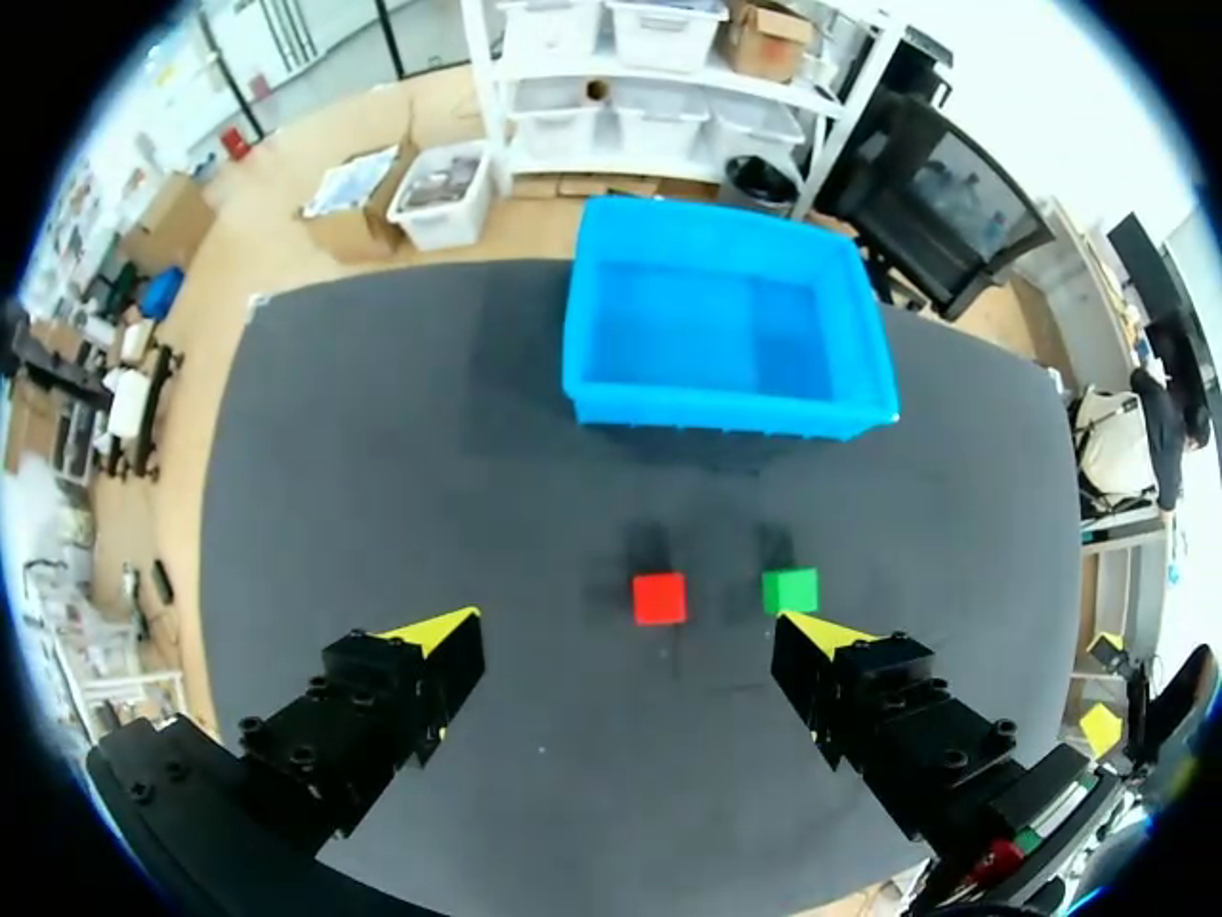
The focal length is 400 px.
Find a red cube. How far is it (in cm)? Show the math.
Position in the image: (659, 593)
Opposite edges: (634, 599), (684, 599)
Apparent size = 684 - 634 = 50 px
Real size ~ 3.1 cm
Distance from the camera = focal length * real size / apparent size = 400 * 3.1 / 50 = 24.8 cm
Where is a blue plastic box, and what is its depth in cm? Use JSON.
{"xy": [715, 316], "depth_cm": 31.6}
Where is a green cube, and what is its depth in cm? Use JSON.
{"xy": [791, 591], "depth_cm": 24.7}
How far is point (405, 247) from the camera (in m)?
1.157
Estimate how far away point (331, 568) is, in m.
0.247
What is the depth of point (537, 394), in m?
0.291
